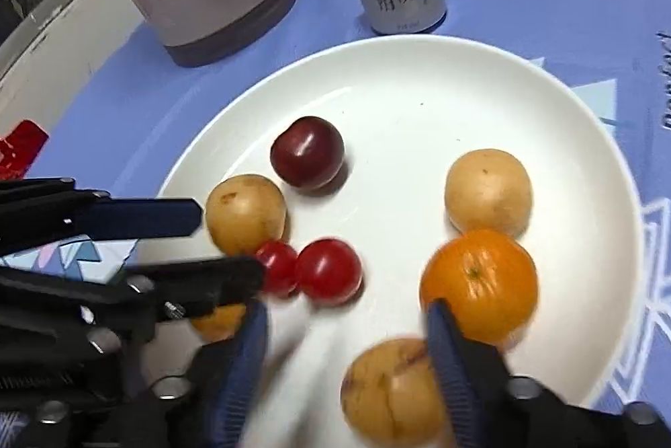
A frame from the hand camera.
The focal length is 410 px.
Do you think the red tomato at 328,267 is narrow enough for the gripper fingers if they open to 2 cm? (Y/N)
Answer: N
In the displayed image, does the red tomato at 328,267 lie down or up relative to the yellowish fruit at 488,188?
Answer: Down
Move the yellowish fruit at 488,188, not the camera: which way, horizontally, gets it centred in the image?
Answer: Left
